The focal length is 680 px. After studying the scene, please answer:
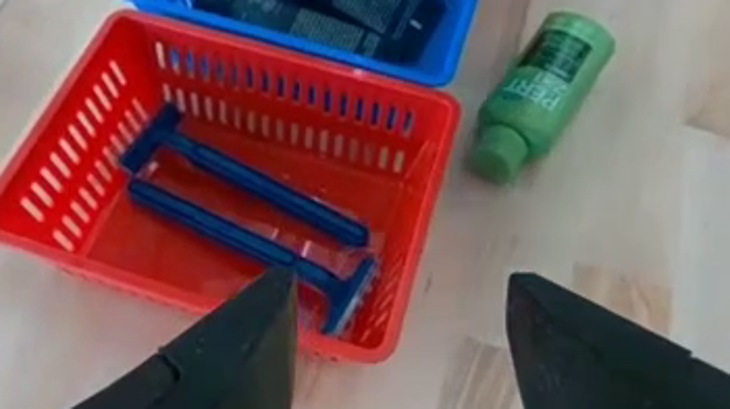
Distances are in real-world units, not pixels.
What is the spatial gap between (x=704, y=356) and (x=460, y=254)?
0.407 ft

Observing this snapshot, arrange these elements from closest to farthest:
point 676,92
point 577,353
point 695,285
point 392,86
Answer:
point 577,353 < point 392,86 < point 695,285 < point 676,92

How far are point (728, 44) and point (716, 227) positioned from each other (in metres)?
0.15

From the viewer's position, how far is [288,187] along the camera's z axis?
1.017ft

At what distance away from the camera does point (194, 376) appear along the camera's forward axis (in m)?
0.07

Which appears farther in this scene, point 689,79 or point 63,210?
point 689,79

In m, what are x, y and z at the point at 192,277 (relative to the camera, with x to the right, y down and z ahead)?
(-0.078, 0.033, 0.304)

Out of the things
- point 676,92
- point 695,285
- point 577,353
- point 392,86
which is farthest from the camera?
point 676,92

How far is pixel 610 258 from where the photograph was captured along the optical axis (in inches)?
13.67

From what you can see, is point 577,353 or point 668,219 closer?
point 577,353

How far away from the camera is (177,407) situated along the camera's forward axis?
63 millimetres

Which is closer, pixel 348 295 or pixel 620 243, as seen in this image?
pixel 348 295

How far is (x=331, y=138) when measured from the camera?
0.32 metres

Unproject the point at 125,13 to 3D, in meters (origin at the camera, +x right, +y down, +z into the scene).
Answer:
(-0.106, -0.085, 0.292)

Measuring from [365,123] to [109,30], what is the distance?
0.393 feet

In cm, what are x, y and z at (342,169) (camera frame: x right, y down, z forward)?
(-1.2, -1.7, 33.0)

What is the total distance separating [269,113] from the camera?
1.021 feet

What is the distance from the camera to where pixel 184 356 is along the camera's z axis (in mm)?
74

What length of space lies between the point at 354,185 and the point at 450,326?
0.265 feet

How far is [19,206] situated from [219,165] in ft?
0.28

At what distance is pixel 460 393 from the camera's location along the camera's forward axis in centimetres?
30.4

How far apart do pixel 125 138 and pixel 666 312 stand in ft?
0.90

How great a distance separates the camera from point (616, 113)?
40.0 centimetres
